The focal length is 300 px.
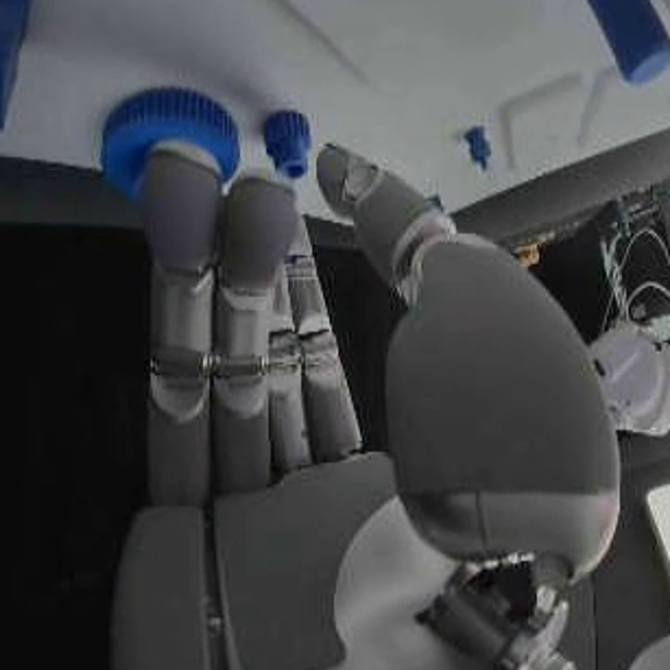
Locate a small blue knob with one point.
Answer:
(289,142)

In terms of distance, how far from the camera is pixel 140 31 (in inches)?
2.32

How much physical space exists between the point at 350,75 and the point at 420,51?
2.9cm

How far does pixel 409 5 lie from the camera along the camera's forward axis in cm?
6.7

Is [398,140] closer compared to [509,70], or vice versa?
[509,70]

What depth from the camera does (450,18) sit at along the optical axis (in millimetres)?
72

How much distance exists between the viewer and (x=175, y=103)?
0.085 m

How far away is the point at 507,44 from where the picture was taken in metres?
0.082

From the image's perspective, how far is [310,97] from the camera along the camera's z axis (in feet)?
0.355

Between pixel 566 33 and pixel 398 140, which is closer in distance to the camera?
pixel 566 33

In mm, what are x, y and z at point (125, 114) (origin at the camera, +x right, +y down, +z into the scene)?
(-79, -61, 80)

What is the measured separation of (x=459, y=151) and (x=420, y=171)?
1.27 inches

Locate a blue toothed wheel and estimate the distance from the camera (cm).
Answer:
(166, 132), 8.9 cm

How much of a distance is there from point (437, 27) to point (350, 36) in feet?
0.106

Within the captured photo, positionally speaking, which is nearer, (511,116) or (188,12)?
(188,12)

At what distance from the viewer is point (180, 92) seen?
86 millimetres

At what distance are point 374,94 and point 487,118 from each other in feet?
0.261

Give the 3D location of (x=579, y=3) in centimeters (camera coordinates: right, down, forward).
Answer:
(9.0, -9.7, 5.5)

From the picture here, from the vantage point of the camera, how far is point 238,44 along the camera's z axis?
0.076 metres
